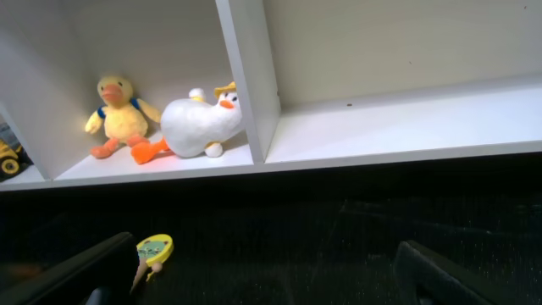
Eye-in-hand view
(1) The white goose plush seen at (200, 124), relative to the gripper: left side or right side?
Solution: left
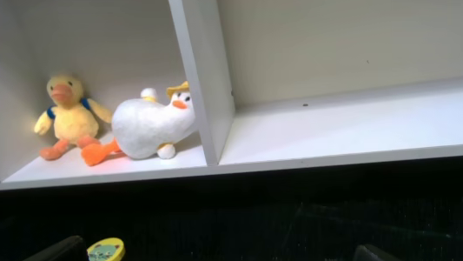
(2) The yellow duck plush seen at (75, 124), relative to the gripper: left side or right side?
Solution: left
